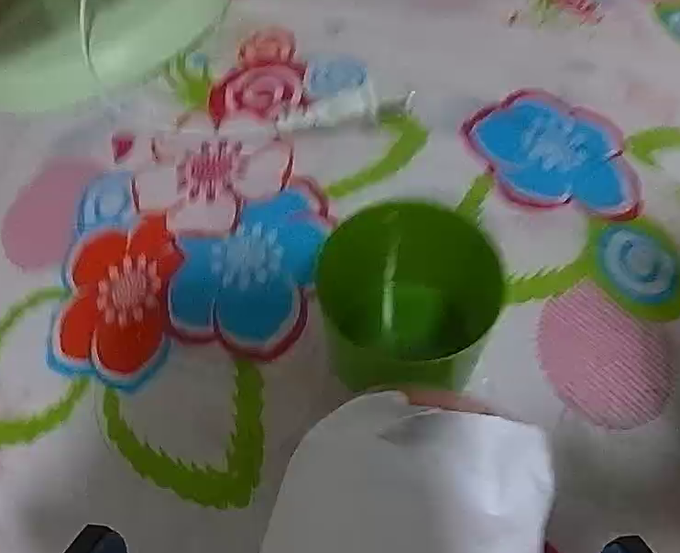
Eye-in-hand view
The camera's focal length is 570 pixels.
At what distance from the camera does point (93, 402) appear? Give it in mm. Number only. 186
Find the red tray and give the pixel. not visible
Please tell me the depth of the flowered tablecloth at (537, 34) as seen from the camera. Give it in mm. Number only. 283
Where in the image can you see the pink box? no pink box in this image
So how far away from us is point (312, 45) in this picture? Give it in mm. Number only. 283
